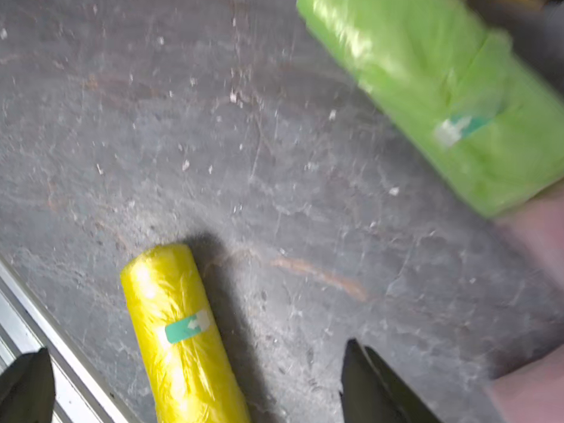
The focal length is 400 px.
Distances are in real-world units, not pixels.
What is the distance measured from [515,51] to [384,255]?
0.12 meters

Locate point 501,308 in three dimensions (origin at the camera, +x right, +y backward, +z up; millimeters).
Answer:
(105, -239, -43)

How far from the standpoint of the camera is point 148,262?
238mm

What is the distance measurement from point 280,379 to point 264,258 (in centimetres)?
6.8

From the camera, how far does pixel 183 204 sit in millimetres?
276

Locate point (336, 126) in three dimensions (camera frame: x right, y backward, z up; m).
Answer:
(0.030, -0.252, 0.049)

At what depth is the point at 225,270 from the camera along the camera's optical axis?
0.27 meters

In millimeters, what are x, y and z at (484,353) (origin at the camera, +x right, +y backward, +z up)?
(97, -241, -64)

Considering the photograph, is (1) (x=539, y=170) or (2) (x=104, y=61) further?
(2) (x=104, y=61)

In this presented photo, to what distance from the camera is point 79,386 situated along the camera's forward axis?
303mm

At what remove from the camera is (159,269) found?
0.775 feet

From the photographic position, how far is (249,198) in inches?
10.45

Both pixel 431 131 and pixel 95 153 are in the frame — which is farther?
pixel 95 153

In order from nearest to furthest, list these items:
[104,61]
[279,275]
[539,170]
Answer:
1. [539,170]
2. [279,275]
3. [104,61]

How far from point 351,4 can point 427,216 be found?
0.11 metres

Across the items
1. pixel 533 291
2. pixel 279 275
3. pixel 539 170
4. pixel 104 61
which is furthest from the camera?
pixel 104 61

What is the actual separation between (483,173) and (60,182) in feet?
0.94

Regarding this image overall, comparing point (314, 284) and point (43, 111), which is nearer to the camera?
point (314, 284)

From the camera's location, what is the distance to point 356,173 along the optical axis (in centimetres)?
25.1

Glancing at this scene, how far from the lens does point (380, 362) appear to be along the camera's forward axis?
94 millimetres

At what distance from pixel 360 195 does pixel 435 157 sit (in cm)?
5.3

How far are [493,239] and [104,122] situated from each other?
259 millimetres

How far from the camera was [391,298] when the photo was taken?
0.25m
